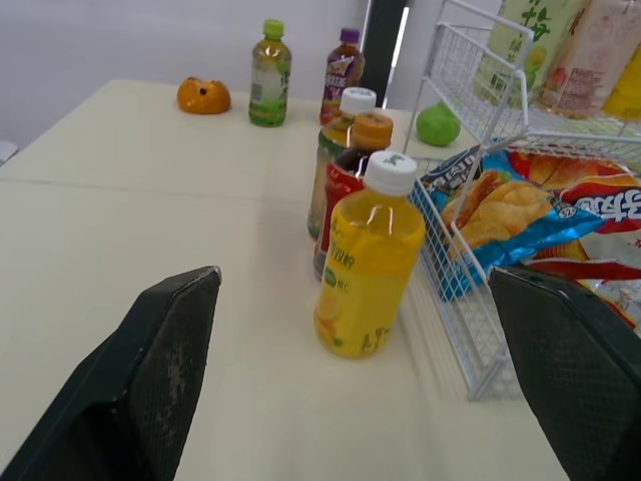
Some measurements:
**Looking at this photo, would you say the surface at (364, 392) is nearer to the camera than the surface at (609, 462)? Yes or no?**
no

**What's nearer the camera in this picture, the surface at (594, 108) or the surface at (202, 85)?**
the surface at (594, 108)

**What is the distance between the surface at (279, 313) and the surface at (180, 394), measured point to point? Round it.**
26 centimeters

